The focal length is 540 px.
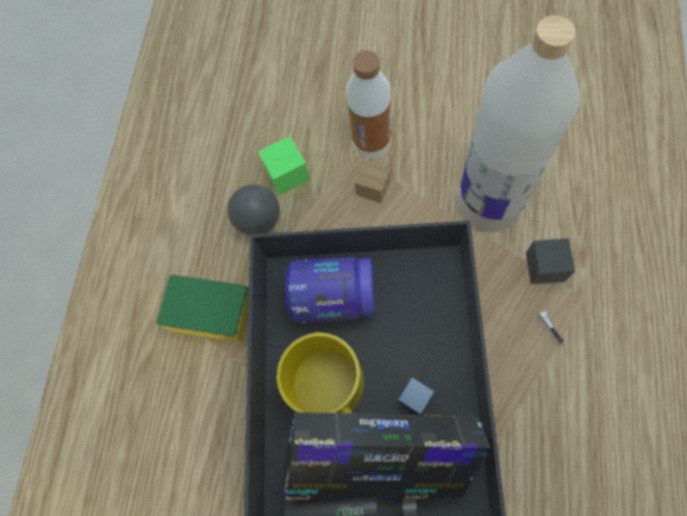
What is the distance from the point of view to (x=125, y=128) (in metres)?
0.802

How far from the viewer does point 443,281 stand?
26.64 inches

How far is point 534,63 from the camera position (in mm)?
443

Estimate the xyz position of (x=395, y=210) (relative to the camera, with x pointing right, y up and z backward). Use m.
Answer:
(0.071, 0.063, -0.719)

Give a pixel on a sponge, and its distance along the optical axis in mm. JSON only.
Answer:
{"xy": [205, 308], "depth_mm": 653}

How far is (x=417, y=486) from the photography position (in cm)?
53.8

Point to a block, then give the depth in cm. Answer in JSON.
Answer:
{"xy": [550, 261], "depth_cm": 63.1}

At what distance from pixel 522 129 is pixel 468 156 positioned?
0.127 metres

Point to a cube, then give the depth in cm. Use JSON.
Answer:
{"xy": [285, 165], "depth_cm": 70.5}

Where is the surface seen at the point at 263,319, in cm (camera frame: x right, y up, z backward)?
(-9.7, -7.6, -66.7)

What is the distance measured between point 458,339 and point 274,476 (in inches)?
10.59

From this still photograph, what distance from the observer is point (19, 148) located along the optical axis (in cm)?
159.4

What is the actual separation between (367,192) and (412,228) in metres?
0.105

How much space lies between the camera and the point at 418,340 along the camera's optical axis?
654 millimetres

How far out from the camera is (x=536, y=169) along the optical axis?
54.9cm

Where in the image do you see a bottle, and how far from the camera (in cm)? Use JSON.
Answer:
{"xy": [369, 106], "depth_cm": 64.1}

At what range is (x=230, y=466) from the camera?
62.9cm

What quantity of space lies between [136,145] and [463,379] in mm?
556
